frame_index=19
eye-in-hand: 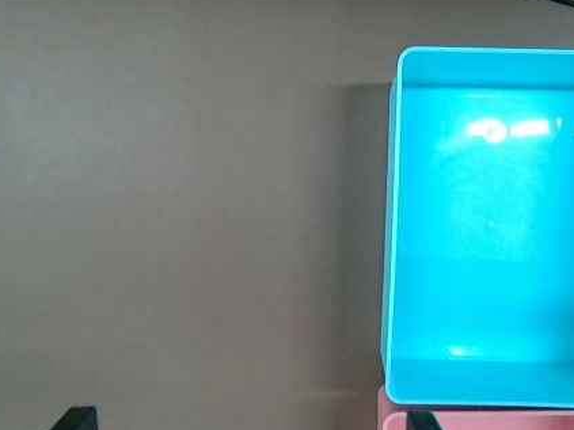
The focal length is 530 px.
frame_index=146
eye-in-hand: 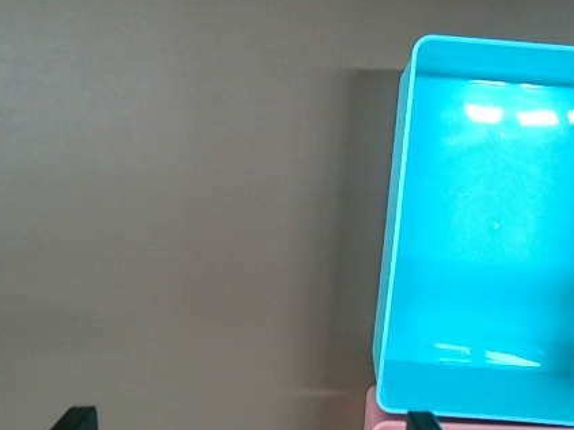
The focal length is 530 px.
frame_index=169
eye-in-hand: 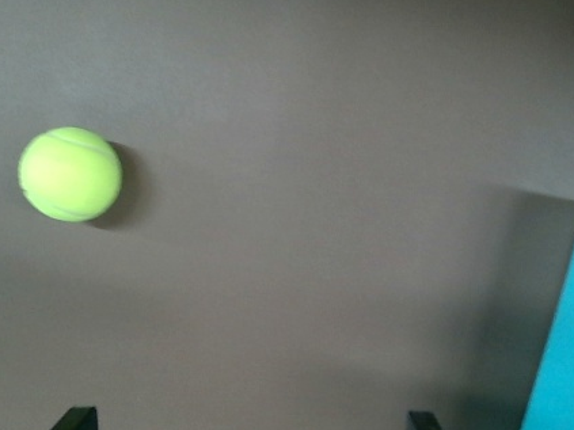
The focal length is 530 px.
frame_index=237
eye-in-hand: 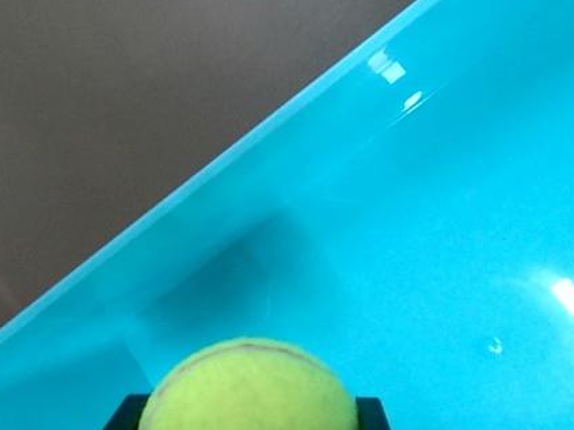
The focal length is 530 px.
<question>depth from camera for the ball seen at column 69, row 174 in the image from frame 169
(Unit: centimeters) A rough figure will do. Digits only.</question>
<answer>36</answer>
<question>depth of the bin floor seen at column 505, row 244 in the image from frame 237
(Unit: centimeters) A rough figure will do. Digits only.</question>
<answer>25</answer>
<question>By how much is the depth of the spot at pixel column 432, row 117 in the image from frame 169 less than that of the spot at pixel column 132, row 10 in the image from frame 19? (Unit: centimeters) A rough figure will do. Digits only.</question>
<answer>18</answer>
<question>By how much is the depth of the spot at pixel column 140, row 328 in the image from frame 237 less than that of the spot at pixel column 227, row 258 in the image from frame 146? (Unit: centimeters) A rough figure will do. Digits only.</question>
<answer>27</answer>
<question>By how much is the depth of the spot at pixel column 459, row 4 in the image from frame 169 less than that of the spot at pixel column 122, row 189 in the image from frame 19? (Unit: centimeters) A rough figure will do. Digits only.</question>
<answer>19</answer>
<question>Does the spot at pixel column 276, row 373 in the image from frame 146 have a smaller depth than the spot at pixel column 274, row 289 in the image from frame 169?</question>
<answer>no</answer>
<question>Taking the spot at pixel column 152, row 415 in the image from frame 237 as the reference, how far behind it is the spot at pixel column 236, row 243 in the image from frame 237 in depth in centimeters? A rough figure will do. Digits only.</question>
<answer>14</answer>
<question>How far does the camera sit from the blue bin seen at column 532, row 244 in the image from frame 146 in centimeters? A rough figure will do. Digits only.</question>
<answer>54</answer>
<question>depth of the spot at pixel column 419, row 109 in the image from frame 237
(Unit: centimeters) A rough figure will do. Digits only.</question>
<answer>26</answer>
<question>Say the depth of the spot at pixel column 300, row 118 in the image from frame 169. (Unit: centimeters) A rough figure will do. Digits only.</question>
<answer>40</answer>
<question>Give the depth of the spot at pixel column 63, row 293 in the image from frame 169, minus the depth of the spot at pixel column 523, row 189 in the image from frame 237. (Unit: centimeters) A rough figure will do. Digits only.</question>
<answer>16</answer>
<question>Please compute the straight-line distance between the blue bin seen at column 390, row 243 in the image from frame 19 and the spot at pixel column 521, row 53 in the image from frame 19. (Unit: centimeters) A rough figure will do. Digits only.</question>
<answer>21</answer>
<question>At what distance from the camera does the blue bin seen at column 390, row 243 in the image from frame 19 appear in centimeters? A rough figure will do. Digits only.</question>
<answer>51</answer>
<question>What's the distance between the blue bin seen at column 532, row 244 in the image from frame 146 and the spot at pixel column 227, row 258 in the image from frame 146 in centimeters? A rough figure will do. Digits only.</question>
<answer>32</answer>
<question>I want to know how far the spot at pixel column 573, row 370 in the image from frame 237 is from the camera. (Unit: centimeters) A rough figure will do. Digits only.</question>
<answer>25</answer>
